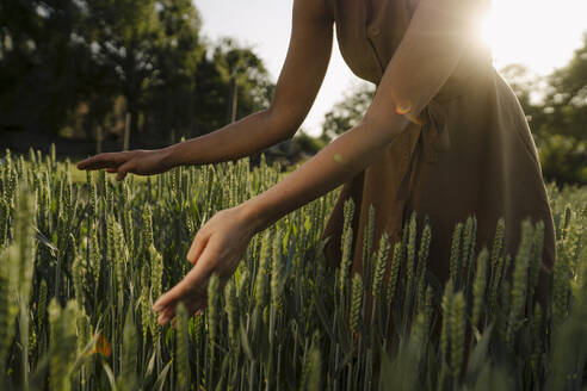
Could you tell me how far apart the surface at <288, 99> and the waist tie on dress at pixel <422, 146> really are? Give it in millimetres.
~218 mm
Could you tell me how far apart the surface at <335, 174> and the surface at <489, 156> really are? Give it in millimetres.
~371 mm
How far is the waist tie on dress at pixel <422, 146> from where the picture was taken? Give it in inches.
~34.0 in
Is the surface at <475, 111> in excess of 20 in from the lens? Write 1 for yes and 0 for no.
1
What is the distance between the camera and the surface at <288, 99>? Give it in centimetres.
~92.9 cm
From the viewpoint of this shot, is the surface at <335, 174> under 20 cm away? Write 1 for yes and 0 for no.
0
